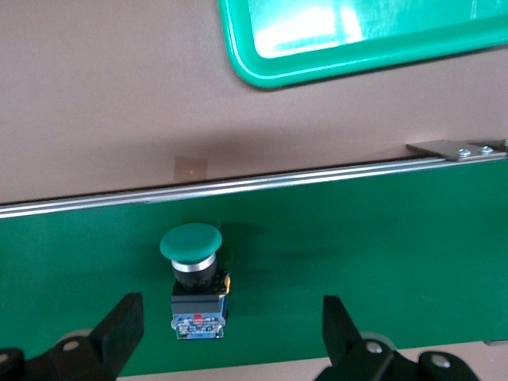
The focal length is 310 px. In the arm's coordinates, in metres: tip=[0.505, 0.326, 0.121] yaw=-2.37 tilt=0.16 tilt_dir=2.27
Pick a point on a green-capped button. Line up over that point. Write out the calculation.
Green-capped button: pixel (194, 279)
Where the gripper would land: (240, 255)
Error right in the picture ≈ -0.028 m
Error up in the picture ≈ -0.001 m
Picture right, in the arm's axes = (cos(yaw), sin(yaw)) = (cos(-2.37), sin(-2.37)) = (-0.717, -0.697)
Picture up, in the arm's axes = (-sin(yaw), cos(yaw)) = (0.697, -0.717)
Move = error right * picture right + error up * picture up = -0.028 * (-0.717, -0.697) + (-0.001) * (0.697, -0.717) = (0.019, 0.020) m
New position = tip + move = (0.505, 0.326) + (0.019, 0.020) = (0.524, 0.346) m
Distance to move = sqrt(0.019^2 + 0.020^2) = 0.028 m
Lined up to begin with (within 0.02 m)? 0.028 >= 0.02, so no
